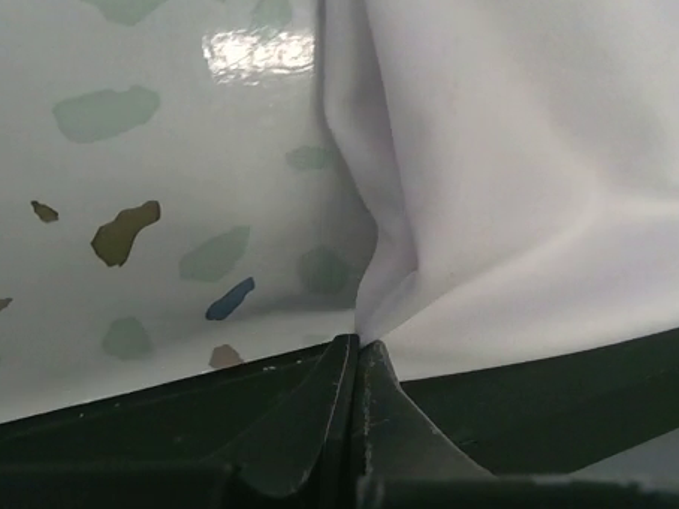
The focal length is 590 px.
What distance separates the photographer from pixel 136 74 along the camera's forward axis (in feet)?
0.413

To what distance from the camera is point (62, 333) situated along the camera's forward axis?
148 mm

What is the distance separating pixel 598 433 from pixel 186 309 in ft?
0.689

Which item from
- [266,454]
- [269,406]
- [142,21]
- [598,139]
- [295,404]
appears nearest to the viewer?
[266,454]

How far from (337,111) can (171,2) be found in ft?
0.141

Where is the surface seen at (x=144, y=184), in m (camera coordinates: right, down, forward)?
(-0.045, -0.016, 0.138)

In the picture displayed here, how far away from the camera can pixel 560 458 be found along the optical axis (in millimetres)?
264

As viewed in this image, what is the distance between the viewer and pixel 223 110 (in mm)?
136

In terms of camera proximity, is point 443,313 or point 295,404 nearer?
point 295,404

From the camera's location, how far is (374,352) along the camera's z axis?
12.9cm

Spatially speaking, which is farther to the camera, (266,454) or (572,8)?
(572,8)

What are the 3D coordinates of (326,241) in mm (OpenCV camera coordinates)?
(-3, -4, 164)

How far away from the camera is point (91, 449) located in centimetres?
16.7

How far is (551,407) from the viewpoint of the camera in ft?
0.791

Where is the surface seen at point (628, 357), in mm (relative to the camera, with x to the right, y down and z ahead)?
(128, 45, 247)

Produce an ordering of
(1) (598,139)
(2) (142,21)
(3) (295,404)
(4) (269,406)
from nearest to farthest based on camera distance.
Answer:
(3) (295,404), (2) (142,21), (1) (598,139), (4) (269,406)

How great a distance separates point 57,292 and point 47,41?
2.26 inches

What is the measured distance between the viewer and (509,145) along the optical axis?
13.7cm

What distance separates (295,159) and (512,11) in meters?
0.062

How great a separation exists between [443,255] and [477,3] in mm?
57

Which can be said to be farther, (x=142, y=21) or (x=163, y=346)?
(x=163, y=346)

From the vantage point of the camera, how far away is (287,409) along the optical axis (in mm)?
98

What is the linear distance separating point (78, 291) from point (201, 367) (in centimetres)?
4.1
